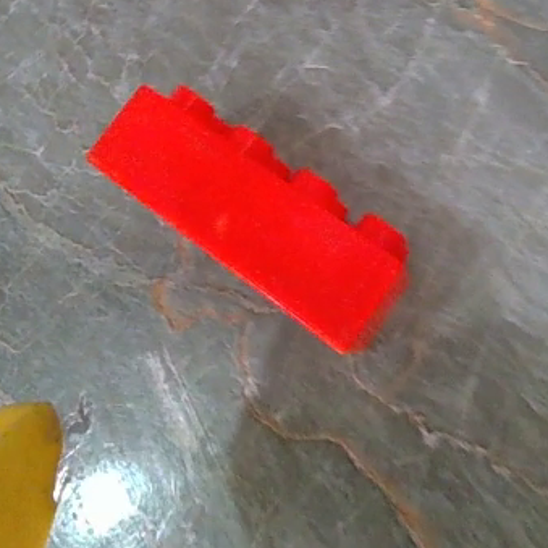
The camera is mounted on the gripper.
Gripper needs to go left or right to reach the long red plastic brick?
left
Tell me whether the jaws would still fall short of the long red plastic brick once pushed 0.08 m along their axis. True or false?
false
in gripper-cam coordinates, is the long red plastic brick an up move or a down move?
up
